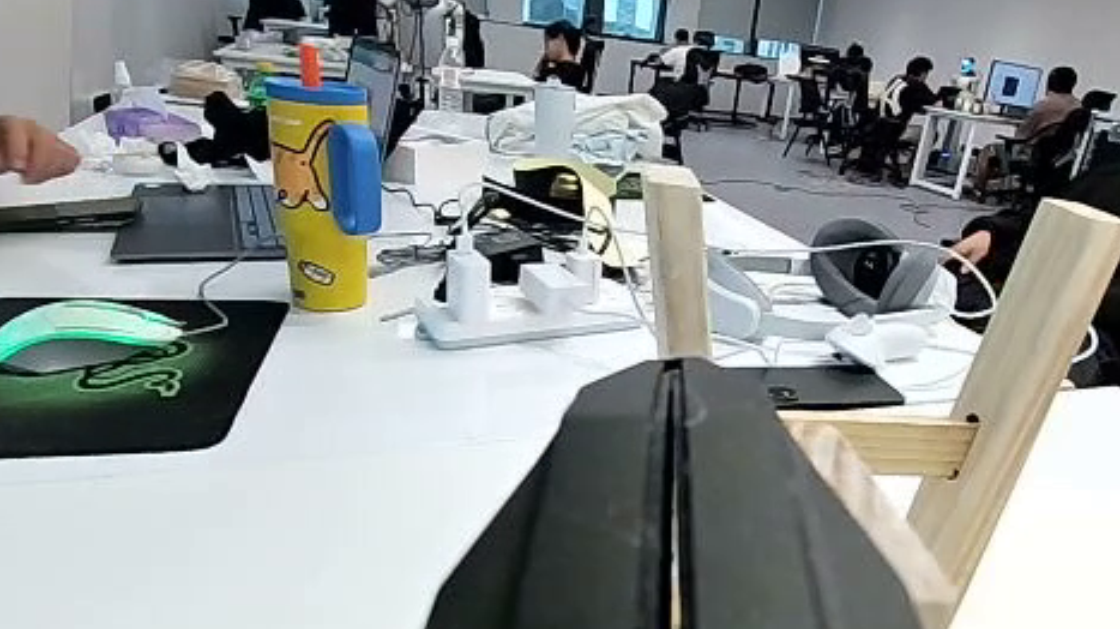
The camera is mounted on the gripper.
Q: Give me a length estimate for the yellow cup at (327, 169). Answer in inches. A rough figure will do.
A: 8 in, roughly.
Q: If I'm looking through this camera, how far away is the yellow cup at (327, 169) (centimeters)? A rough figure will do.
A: About 66 cm from the camera.
